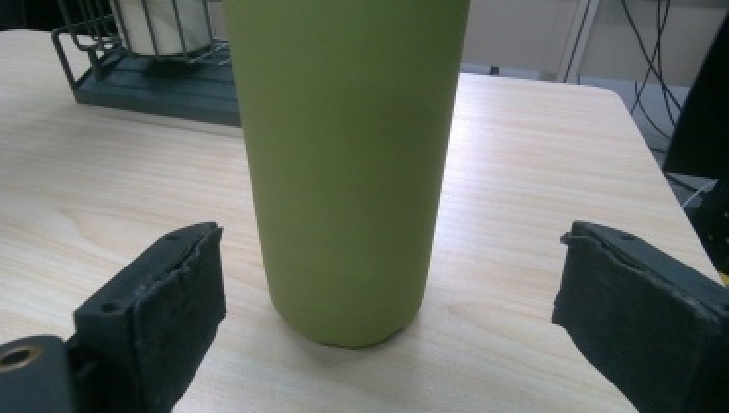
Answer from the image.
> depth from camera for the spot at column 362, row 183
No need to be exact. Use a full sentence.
From the lens, the spot at column 362, row 183 is about 128mm away.
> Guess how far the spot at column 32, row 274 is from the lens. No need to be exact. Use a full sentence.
From the lens, the spot at column 32, row 274 is about 205mm away.
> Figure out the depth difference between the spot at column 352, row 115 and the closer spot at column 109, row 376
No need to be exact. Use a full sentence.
The depth of the spot at column 352, row 115 exceeds that of the spot at column 109, row 376 by 54mm.
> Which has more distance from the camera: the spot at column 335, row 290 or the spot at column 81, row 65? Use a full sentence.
Between the spot at column 81, row 65 and the spot at column 335, row 290, the one lying at greater depth is the spot at column 81, row 65.
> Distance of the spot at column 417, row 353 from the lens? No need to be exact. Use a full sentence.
The spot at column 417, row 353 has a depth from the camera of 176mm.
